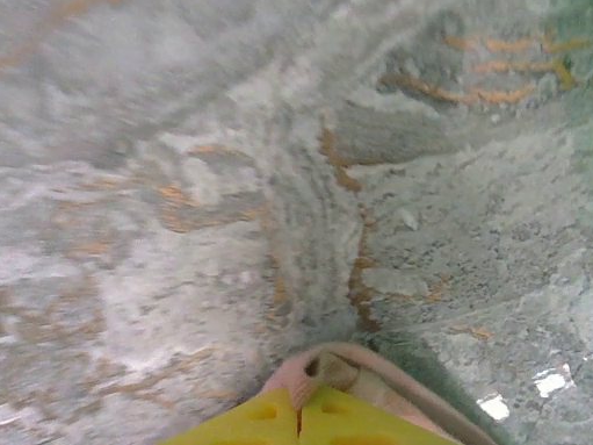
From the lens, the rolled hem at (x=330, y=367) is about 9.6 centimetres away.
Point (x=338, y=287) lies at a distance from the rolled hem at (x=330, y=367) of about 1.7 centimetres.
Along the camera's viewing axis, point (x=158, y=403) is 11.7 centimetres out.
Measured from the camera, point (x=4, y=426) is 13.0 centimetres away.
